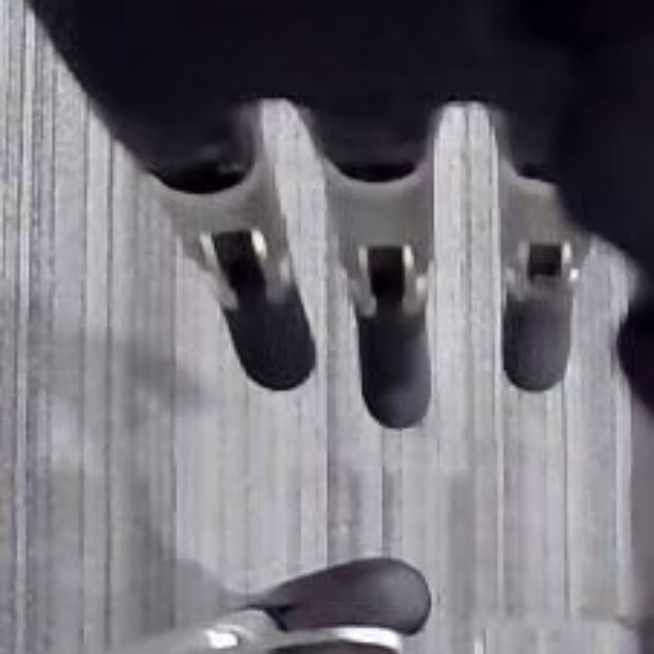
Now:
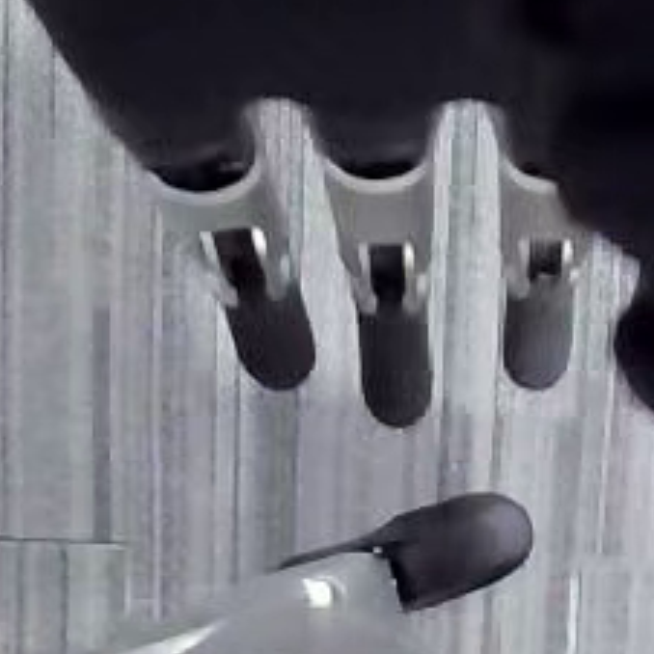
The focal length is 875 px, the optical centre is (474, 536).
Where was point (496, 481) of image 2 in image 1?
[388, 543]
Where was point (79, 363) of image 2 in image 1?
out of view
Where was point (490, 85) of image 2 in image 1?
on the gripper
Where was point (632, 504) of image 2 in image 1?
[530, 560]
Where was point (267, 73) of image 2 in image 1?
on the gripper
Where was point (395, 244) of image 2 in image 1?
on the gripper
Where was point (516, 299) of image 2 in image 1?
on the gripper
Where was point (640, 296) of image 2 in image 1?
on the gripper
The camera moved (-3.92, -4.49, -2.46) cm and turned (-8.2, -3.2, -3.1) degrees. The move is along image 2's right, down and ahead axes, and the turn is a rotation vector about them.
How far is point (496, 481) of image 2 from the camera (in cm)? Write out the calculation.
Match in image 1: (388, 543)
Lens distortion: small
With the camera's turn undone = (388, 543) rotated by (8.2, 3.2, 3.1) degrees = (440, 414)
Parallax in y = 414 - 481 = -67 px
Pixels from centre = 414 - 536 = -122 px
Depth = (focal length · move down - pixels from centre · move ahead) / parallax = (875 · (-4.49) - (-122) · (-2.46)) / (-67) = (-3928.75 - 300.12) / (-67) = -4228.87 / (-67) = 63.1 cm
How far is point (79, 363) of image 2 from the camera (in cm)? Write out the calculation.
Match in image 1: out of view, so can't triangulate
Depth by eye ≈ 57.1 cm
